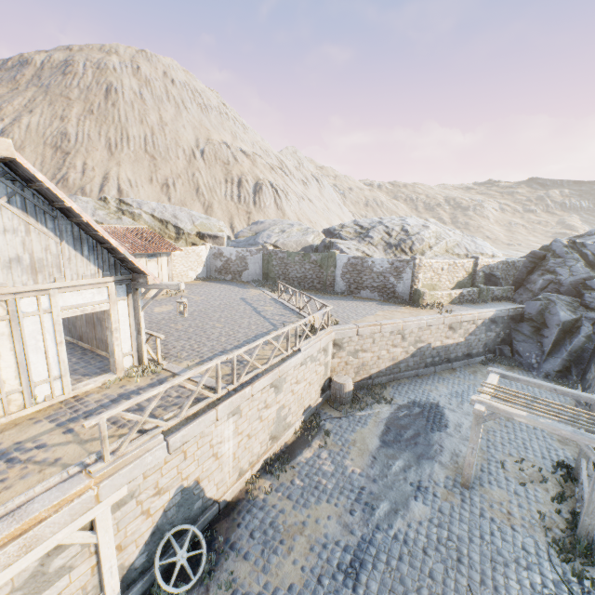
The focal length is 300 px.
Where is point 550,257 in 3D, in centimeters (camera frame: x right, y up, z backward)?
(1772, 276, -2081)

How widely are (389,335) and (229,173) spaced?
173ft

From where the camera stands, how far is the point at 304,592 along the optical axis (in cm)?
663

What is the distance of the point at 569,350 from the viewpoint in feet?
55.6

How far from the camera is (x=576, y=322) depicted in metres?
17.5

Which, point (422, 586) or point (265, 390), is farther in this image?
point (265, 390)

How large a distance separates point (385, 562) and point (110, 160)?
6129 centimetres

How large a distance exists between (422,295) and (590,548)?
13.4m

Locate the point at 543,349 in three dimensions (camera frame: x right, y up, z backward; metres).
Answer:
(14.96, -3.14, -18.09)

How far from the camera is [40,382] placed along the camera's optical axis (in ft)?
24.3

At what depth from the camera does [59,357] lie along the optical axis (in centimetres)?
766

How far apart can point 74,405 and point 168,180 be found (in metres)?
51.5

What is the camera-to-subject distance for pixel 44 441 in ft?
20.9

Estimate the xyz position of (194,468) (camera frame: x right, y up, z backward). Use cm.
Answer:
(-258, -429, -748)

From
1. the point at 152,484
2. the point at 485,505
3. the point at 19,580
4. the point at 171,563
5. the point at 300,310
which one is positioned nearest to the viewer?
the point at 19,580

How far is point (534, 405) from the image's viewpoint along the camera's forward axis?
880 cm

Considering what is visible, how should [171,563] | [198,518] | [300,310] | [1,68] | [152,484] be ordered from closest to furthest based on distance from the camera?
[152,484] → [171,563] → [198,518] → [300,310] → [1,68]

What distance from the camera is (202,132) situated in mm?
66250

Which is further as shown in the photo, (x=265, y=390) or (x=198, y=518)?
(x=265, y=390)

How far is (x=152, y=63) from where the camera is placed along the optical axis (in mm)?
73188

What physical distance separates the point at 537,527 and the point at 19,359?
14.2 m

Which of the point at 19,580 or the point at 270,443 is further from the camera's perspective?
the point at 270,443

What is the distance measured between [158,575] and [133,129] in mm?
67996
